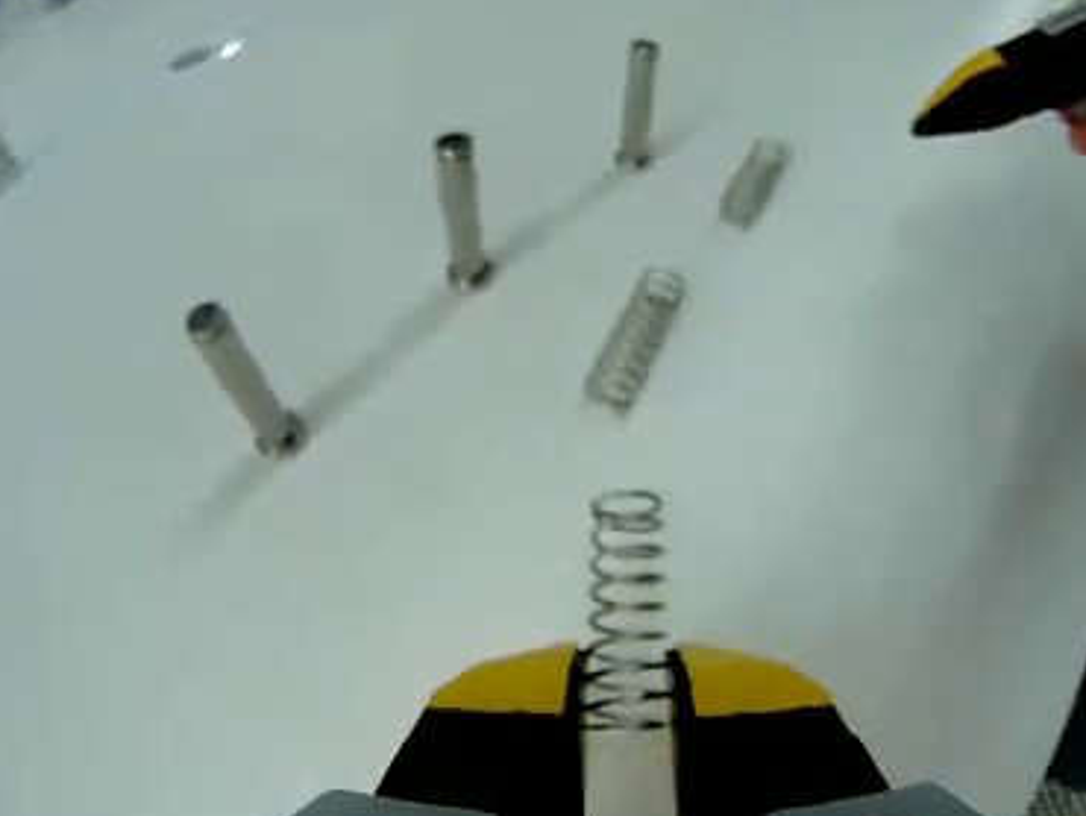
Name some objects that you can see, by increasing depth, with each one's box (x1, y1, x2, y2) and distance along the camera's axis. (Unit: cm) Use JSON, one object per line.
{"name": "metal bolt", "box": [185, 302, 308, 455], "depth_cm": 12.8}
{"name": "metal bolt", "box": [434, 132, 493, 294], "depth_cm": 21.2}
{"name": "metal bolt", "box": [616, 38, 657, 170], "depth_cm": 25.5}

